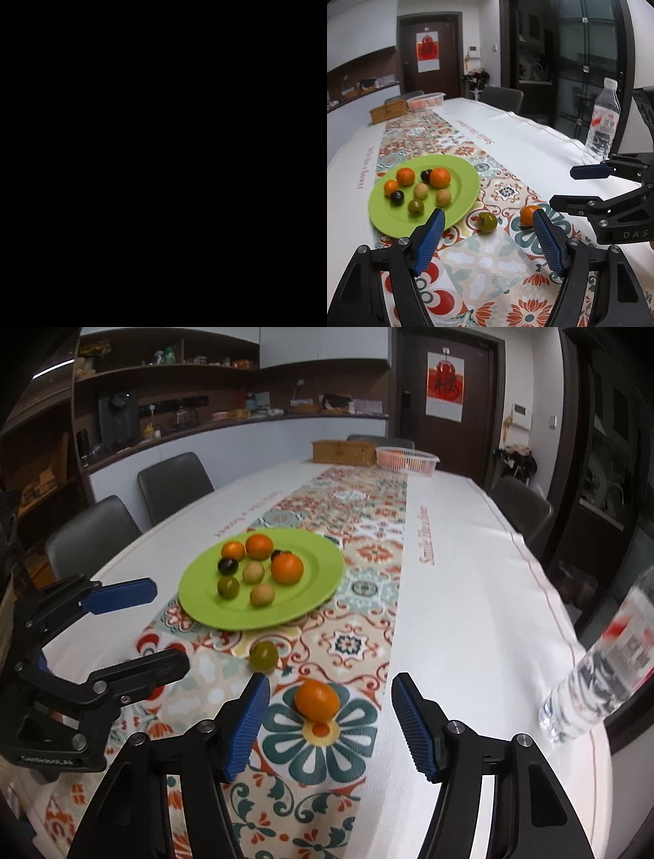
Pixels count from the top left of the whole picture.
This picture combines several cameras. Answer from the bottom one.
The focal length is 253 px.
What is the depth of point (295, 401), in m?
1.618
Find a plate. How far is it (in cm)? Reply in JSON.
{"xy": [323, 577], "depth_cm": 29.9}
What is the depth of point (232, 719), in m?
0.077
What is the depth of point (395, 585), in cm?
31.4
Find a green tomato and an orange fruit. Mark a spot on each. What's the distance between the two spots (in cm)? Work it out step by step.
Green tomato: at (263, 656), depth ≈ 20.7 cm
Orange fruit: at (316, 700), depth ≈ 17.5 cm
Offset in the image plane ≈ 5.4 cm
Depth offset = 20.7 − 17.5 = 3.2 cm
Total distance = √(offset in the image plane² + depth offset²) = √(5.4² + 3.2²) = 6.3 cm
